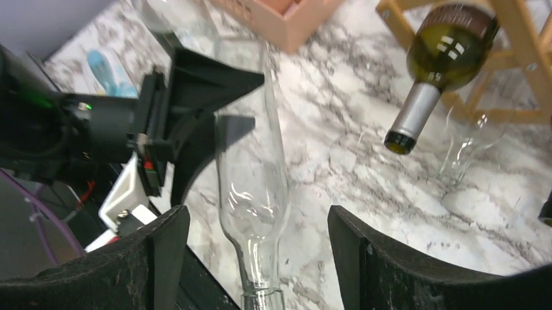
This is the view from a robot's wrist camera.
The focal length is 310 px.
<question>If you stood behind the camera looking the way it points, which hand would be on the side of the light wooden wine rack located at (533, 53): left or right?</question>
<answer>Right</answer>
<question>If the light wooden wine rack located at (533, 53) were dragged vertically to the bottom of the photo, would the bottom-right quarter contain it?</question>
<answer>Yes</answer>
